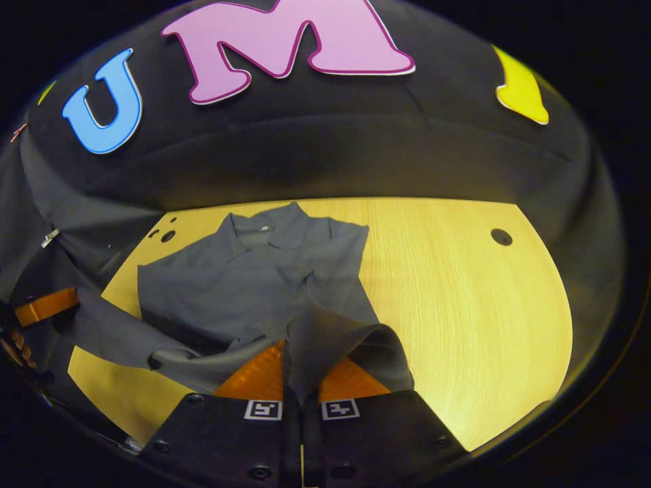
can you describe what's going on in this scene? a gripper with orange fingers is holding part of a dark grey collared garment that's spread out on a table. behind it there's dark fabric with big colorful letters on it, and the view is curved like a fisheye lens.
Depth of the surface at (122,209) from the viewer? Roughly is fine. 505 millimetres.
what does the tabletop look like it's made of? it looks like light wood, or something with a wood-grain finish.
Find the depth of the table at (468,297). Roughly is fine. 276 millimetres.
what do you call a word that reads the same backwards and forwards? it's called a palindrome, like 'level'.
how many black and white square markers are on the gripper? two of them
Tell me how far it is between the table at (468,297) and the surface at (263,236). Roughly is fine. 399 millimetres.
